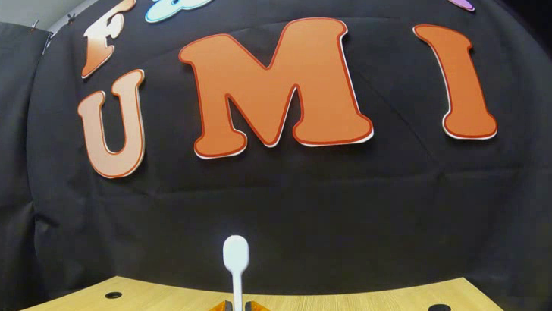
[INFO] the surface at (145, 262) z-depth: 56 cm
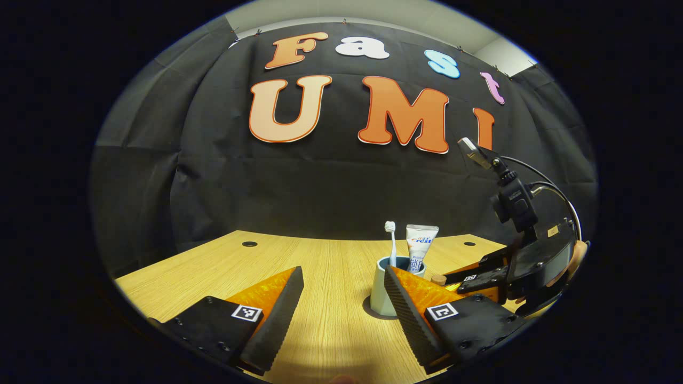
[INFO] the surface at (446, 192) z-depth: 60 cm
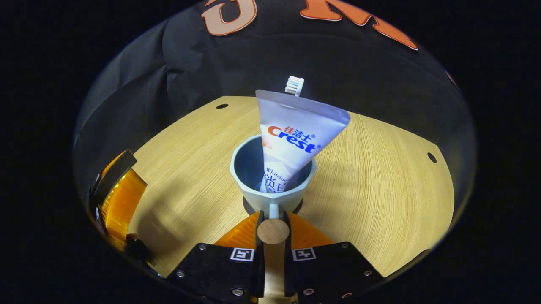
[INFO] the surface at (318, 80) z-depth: 33 cm
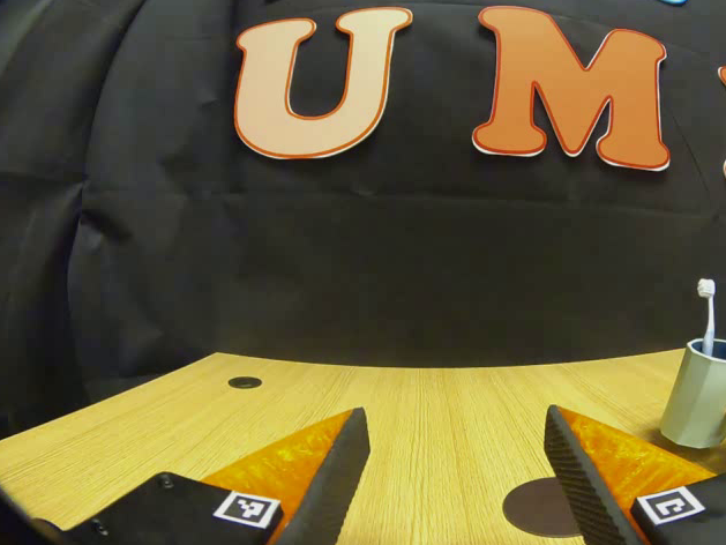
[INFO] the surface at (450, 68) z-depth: 50 cm
